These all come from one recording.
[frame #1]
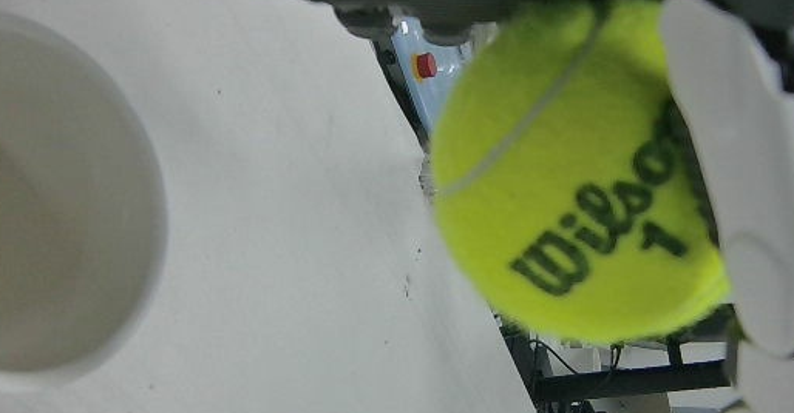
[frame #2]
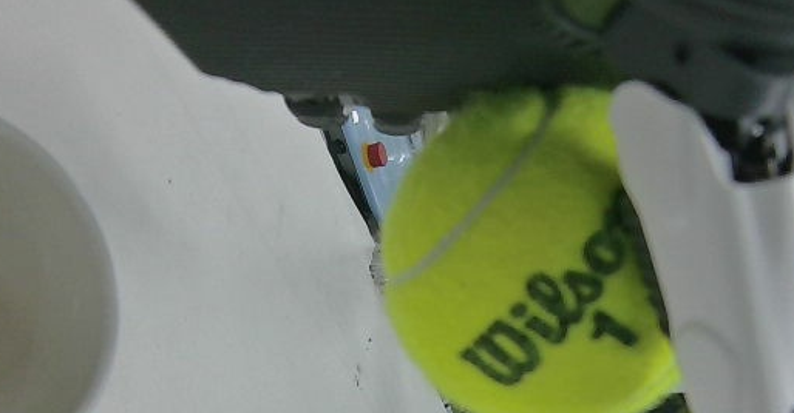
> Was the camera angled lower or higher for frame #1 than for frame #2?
lower
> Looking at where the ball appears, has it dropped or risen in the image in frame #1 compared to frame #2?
risen
